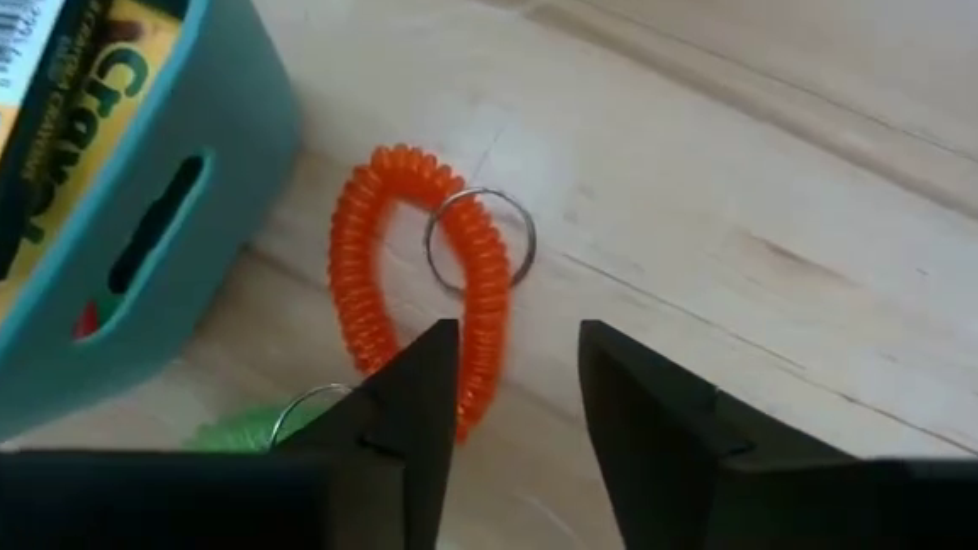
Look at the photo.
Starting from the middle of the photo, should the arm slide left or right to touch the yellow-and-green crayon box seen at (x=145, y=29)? left
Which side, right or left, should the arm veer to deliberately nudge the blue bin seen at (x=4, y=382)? left
